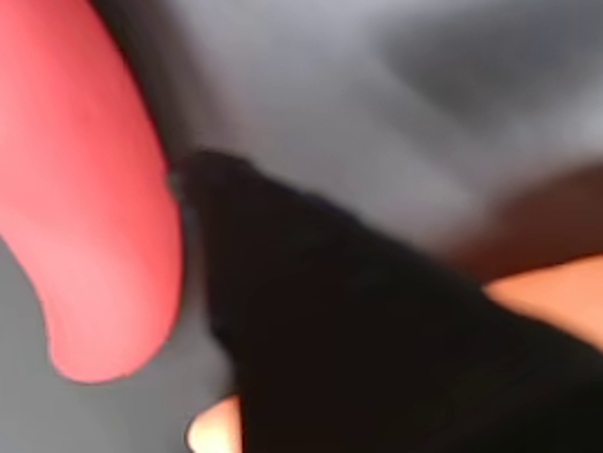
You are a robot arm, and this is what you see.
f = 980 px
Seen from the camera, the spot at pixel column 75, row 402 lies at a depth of 23.4 centimeters.
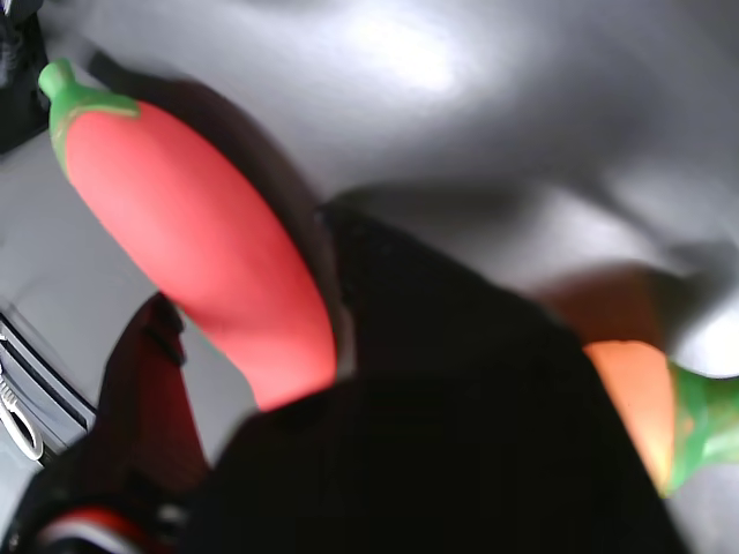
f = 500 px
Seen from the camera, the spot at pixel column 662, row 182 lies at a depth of 5.8 centimeters.
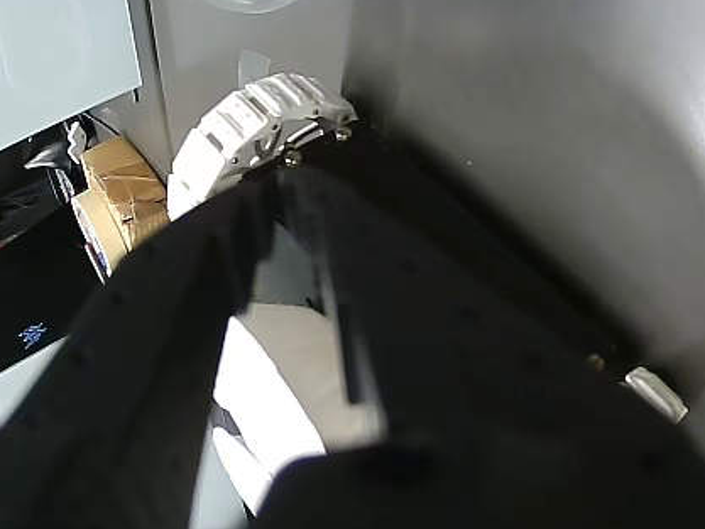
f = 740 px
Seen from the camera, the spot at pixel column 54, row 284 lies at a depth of 112.6 centimeters.
